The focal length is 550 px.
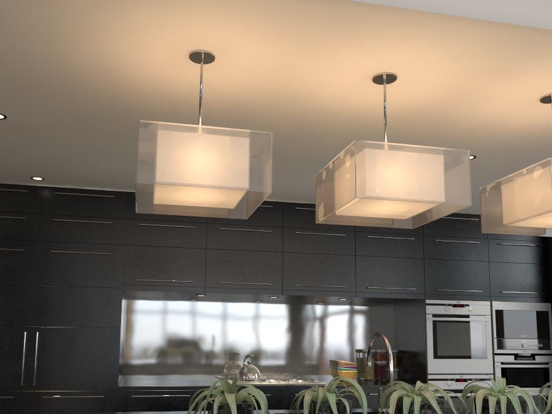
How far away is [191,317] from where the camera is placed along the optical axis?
17.9 ft

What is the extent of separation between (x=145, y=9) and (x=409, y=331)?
172 inches

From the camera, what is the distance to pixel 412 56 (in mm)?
2620

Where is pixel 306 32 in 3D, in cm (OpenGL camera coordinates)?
(13, 73, -243)

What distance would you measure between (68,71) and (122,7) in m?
0.67

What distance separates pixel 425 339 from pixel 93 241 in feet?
10.6

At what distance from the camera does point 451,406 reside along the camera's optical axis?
2.17 meters

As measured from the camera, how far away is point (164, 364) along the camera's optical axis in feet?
17.4

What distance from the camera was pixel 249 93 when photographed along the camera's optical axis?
300cm

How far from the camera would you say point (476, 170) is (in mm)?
4313

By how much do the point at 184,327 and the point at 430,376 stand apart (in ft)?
8.01

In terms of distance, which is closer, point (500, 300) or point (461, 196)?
point (461, 196)

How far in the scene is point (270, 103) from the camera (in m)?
3.13

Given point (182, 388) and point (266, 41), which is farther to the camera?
point (182, 388)

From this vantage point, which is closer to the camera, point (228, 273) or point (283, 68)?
point (283, 68)

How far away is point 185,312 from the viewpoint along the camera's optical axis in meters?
5.47

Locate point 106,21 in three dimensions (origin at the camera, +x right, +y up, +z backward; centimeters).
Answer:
(-70, 76, -234)

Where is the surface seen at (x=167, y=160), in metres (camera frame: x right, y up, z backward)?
(-0.42, 0.18, -2.19)

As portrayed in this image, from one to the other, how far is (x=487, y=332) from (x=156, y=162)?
439 cm

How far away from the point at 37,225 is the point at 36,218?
0.06 metres

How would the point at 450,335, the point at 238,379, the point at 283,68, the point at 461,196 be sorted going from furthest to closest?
the point at 450,335
the point at 238,379
the point at 283,68
the point at 461,196

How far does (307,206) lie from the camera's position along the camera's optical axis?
17.4ft

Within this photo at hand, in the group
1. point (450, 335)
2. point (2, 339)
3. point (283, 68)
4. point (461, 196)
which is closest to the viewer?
point (461, 196)
